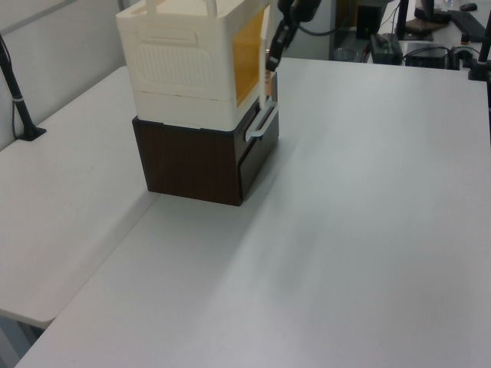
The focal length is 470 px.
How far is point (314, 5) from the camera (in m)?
0.855
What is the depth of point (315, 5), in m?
0.857
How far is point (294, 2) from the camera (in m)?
0.848
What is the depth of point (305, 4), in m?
0.847
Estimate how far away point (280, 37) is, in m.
0.877
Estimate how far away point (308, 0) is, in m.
0.843
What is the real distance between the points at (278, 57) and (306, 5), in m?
0.114
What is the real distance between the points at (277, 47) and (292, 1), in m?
0.089
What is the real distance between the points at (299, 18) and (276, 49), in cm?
7.2
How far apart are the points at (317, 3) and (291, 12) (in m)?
0.048
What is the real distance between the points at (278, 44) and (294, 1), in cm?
7.9
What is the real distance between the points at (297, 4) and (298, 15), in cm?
2.2
